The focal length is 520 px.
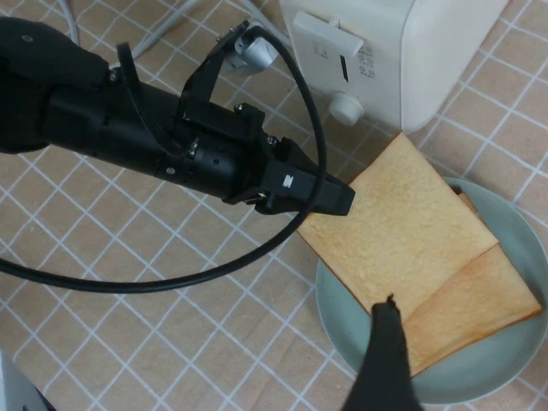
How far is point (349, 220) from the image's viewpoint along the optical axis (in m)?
0.433

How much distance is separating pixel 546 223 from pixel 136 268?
37.6 centimetres

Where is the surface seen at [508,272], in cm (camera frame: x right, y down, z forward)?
(18.5, 5.3, 39.7)

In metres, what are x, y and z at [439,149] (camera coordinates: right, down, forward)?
(0.153, -0.051, 0.469)

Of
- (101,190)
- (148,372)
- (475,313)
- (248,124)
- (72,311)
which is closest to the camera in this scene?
(248,124)

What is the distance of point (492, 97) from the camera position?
0.473m

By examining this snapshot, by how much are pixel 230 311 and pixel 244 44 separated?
0.774 ft

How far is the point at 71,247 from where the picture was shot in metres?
0.545

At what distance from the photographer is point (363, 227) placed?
0.427 m

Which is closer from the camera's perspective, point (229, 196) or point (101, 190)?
point (229, 196)

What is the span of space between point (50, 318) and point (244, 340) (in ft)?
0.657

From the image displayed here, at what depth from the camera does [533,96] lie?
463mm

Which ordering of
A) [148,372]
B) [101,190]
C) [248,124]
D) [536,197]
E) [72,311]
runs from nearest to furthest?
1. [248,124]
2. [536,197]
3. [148,372]
4. [72,311]
5. [101,190]

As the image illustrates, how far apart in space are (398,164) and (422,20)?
13.1 cm

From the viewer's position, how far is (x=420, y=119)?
43.5 cm

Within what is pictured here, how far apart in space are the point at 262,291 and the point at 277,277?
0.019m

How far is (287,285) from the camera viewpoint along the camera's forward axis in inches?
18.34

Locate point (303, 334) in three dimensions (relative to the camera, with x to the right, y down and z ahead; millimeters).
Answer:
(25, 112, 446)

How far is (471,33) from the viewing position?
418 mm

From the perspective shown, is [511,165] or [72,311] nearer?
[511,165]

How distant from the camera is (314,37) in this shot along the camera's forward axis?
378 millimetres

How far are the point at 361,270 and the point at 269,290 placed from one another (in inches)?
3.73

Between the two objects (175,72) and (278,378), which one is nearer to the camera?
(278,378)
